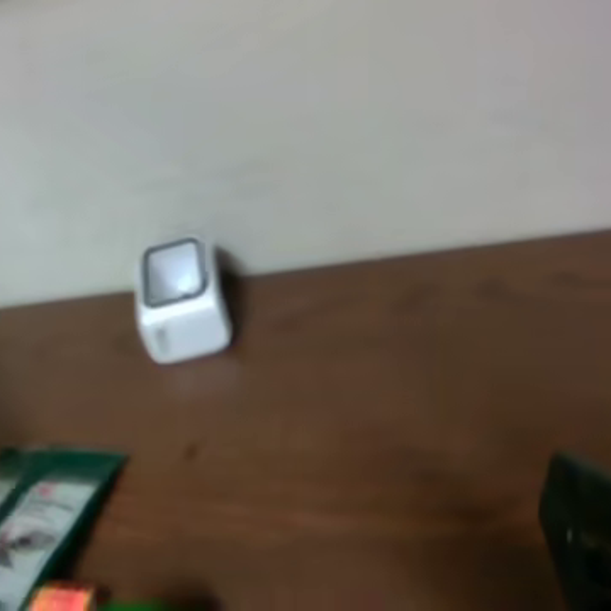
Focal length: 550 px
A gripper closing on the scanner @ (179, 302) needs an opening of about 9.3 centimeters.
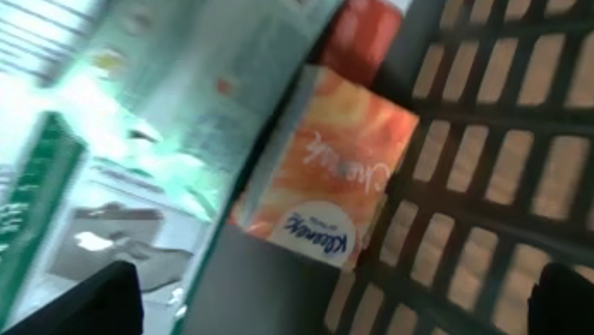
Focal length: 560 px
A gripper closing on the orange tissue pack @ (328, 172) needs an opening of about 5.3 centimeters.
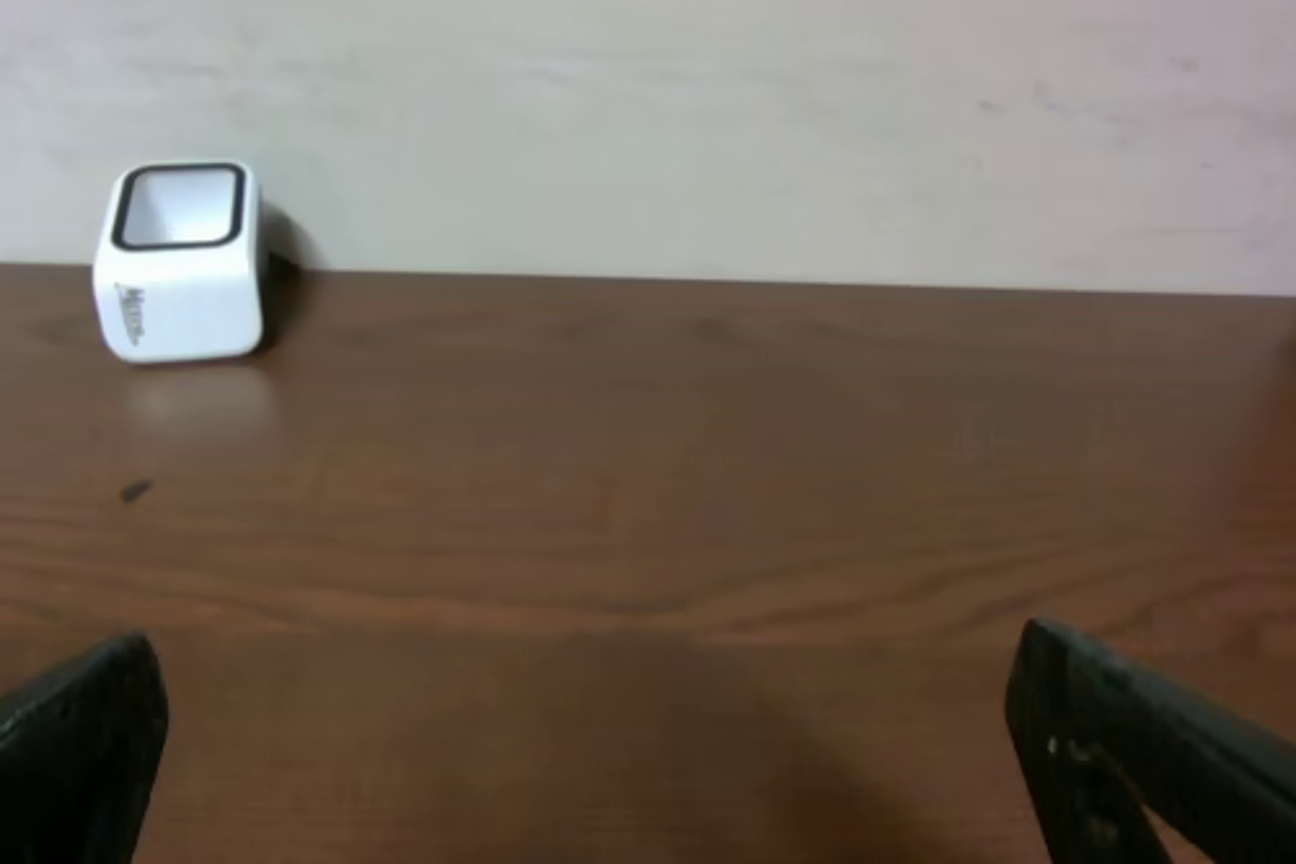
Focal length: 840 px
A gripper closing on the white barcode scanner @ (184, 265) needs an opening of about 9.0 centimeters.
